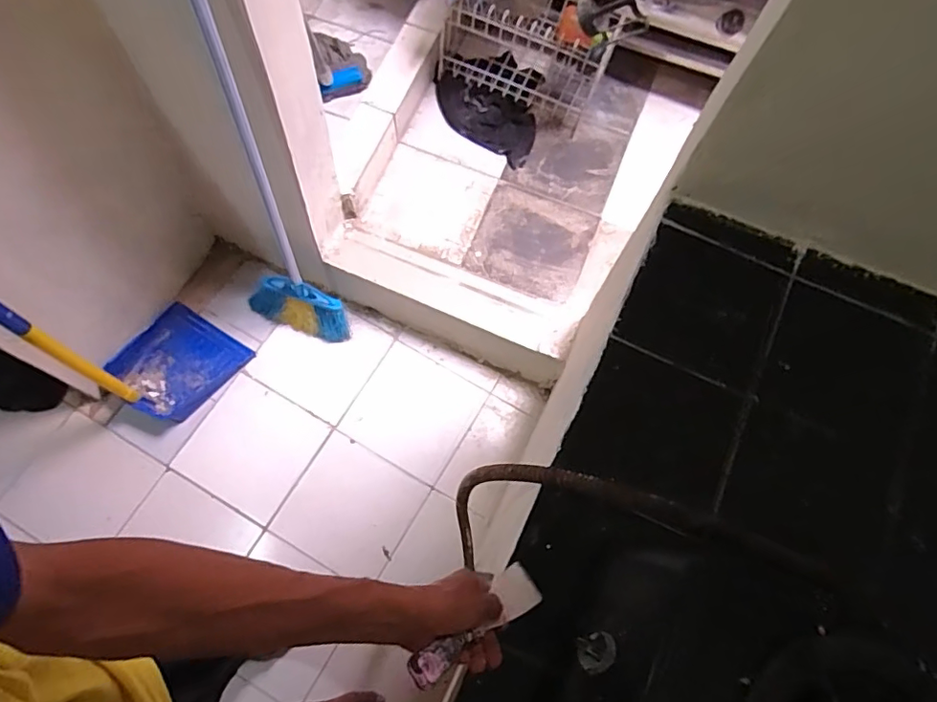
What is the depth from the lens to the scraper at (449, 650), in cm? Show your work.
Edge pixels: (408, 674), (531, 579)
True size parallel to the image plane ≈ 15.3 cm
Size in the image = √((531 - 408)² + (674 - 579)²) = 155 px
Focal length ≈ 540 px
Depth = focal length · true size / size in the image = 540 · 15.3 / 155 = 53.3 cm
